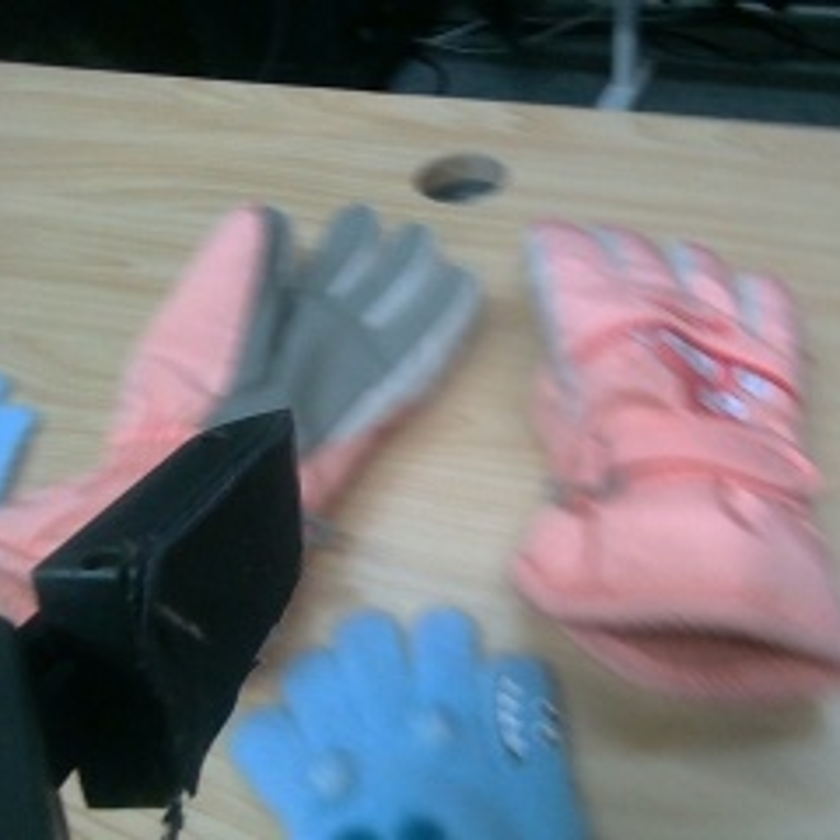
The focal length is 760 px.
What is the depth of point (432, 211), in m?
0.392
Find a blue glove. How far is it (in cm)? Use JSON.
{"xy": [404, 750], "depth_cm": 20.6}
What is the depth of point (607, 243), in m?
0.299
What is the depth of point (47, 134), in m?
0.473
